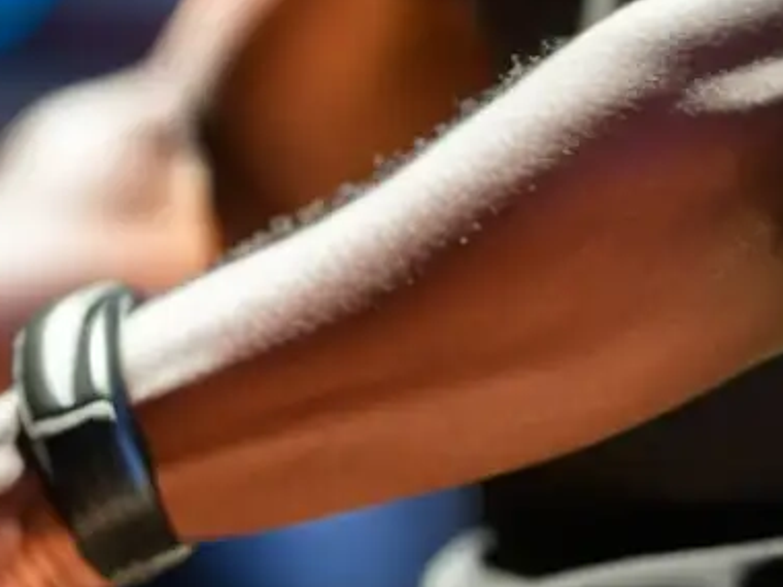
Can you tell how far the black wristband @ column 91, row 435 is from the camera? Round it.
around 116 cm

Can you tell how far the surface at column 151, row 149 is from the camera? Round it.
around 158 cm

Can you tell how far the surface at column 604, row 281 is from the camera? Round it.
around 113 cm

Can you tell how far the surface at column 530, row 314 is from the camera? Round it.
around 114 cm

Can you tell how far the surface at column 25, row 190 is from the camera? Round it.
around 158 cm

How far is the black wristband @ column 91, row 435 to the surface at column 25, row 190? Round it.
around 42 cm

